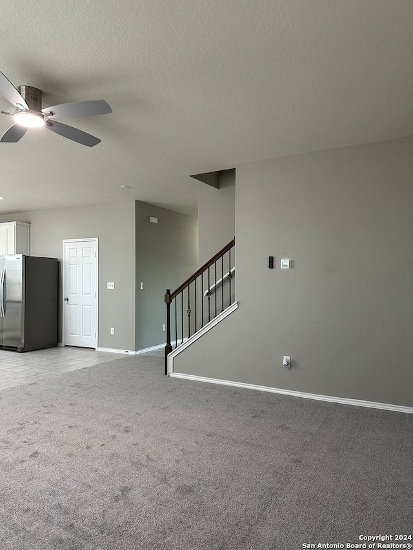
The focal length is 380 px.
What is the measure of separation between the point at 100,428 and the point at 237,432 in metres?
1.16

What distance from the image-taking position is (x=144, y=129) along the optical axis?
3512mm

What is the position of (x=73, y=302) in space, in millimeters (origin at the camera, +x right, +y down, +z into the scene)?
(-2540, 529, 7305)

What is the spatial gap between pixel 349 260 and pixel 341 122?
53.8 inches

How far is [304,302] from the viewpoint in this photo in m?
4.18

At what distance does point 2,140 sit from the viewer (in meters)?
3.01

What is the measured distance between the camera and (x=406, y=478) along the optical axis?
8.01 ft

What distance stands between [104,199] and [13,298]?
2475 millimetres

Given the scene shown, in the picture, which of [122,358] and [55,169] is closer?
[55,169]

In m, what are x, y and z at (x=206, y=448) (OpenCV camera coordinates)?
(0.00, 1.30, 2.87)

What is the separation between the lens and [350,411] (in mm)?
3680

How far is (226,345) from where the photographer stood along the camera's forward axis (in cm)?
459

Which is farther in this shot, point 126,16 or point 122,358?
point 122,358

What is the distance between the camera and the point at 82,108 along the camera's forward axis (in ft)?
8.48

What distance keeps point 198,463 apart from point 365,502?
1.07 meters

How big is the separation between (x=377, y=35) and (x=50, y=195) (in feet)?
17.4

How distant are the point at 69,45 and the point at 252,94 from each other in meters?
1.30

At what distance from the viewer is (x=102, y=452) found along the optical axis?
2.78m

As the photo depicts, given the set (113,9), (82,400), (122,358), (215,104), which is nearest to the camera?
(113,9)

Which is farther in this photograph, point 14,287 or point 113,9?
point 14,287

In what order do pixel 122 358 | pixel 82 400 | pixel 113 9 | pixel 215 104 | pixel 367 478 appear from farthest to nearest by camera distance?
pixel 122 358 → pixel 82 400 → pixel 215 104 → pixel 367 478 → pixel 113 9

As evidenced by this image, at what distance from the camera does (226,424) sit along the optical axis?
3.35 meters

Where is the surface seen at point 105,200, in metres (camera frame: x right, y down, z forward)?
(-1.75, -1.29, 6.63)
